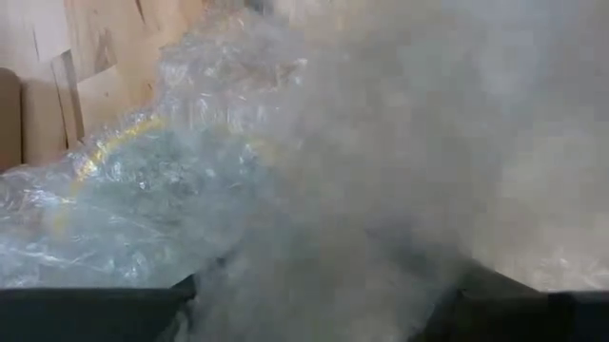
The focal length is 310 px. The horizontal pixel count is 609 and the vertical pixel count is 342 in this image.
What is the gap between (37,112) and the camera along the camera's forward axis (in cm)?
23.5

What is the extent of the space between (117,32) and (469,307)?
0.266m

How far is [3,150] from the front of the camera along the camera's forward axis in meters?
0.228

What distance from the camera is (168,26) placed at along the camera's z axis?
0.685 ft

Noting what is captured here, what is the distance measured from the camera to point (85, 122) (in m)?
0.222

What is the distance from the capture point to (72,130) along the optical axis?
225mm

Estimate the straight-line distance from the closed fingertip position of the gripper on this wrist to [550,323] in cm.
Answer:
7.3

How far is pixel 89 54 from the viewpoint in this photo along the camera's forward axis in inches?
8.88

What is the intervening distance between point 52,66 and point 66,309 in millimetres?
279

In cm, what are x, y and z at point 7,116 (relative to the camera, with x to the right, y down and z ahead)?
(-23.0, -4.4, 23.4)

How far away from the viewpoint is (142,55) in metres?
0.213

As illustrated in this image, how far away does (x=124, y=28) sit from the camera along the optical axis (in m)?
0.219

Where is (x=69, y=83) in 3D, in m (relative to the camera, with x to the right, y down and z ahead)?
(-0.178, -0.068, 0.229)

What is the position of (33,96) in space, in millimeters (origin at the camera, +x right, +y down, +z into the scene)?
(-212, -60, 237)

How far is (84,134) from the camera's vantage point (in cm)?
22.2

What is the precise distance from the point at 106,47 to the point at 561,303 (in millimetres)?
278

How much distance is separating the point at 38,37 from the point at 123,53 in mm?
86
